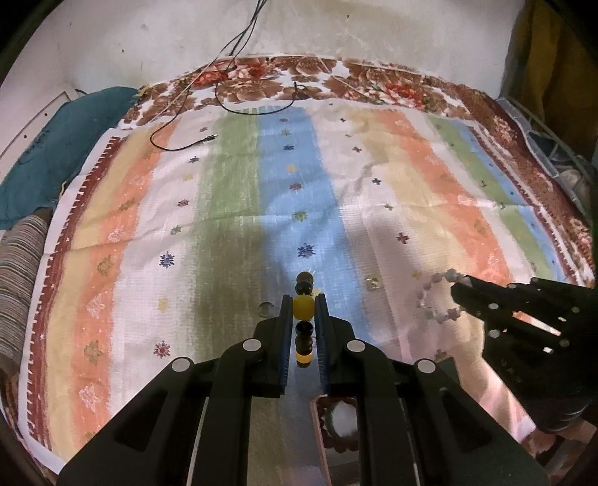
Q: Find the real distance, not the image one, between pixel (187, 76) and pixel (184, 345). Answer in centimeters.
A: 87.0 cm
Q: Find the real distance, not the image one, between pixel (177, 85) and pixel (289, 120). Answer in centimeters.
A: 50.7 cm
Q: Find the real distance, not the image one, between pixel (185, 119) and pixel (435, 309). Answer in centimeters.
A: 68.3 cm
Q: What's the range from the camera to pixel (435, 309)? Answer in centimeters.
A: 25.3 cm
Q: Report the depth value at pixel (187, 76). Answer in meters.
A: 0.589 m
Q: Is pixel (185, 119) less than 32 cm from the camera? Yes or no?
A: no
